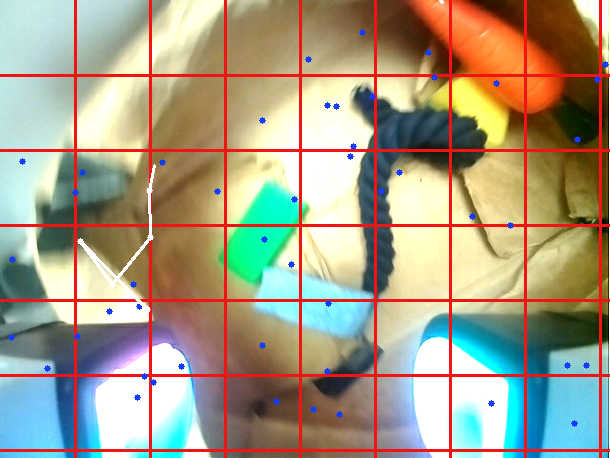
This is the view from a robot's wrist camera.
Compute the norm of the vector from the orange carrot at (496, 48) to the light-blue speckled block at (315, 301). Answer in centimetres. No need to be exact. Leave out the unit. 15
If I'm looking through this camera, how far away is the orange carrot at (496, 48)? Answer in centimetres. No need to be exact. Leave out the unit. 13
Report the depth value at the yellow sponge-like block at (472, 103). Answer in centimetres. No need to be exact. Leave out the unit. 16
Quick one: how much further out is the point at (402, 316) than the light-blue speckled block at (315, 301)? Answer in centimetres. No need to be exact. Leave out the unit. 3
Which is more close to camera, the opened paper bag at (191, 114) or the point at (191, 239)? opened paper bag at (191, 114)
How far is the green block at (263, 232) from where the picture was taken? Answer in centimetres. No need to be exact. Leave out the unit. 19
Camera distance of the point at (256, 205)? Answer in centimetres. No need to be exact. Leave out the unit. 19
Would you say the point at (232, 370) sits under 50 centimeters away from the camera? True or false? true
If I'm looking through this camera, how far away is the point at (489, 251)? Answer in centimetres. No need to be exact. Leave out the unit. 19
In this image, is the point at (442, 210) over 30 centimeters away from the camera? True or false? false
